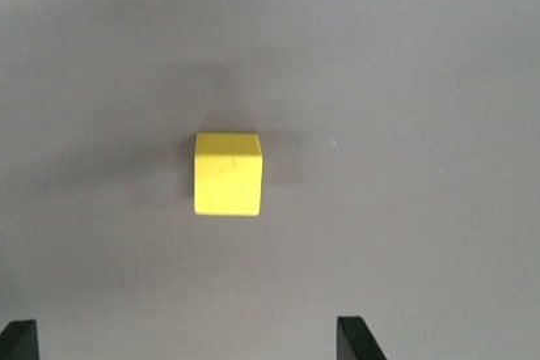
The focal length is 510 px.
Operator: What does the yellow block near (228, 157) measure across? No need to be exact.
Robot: It measures about 50 millimetres.
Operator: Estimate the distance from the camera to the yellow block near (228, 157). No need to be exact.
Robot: Maybe 379 millimetres.
